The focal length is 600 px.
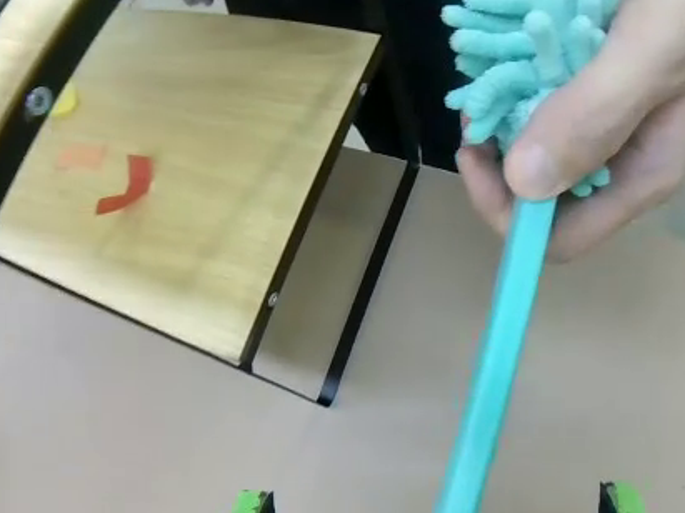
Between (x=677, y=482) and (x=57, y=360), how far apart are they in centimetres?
52.4

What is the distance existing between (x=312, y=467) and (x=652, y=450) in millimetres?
248

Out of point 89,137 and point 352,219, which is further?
point 352,219

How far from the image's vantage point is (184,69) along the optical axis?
36.4 cm

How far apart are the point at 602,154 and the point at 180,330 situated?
22.6 centimetres

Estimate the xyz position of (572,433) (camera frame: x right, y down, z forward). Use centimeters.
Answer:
(16.0, 12.3, 38.5)

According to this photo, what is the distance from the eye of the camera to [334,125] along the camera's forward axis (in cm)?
31.9

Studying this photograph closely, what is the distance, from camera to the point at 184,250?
31.6cm

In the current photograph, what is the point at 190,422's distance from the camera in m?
0.454

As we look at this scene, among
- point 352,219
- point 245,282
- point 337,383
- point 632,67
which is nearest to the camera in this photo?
point 632,67

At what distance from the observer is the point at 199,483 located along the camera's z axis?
436 mm

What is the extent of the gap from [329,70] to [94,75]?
17.4cm

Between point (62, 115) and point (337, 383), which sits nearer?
point (62, 115)

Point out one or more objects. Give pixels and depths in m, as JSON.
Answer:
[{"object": "shelf", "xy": [237, 119], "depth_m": 0.339}]

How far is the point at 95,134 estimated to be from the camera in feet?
1.194

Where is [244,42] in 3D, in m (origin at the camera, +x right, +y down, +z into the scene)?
(-0.063, -0.134, 0.359)

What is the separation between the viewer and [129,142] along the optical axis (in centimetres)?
35.4

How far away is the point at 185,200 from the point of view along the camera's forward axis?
0.327 m
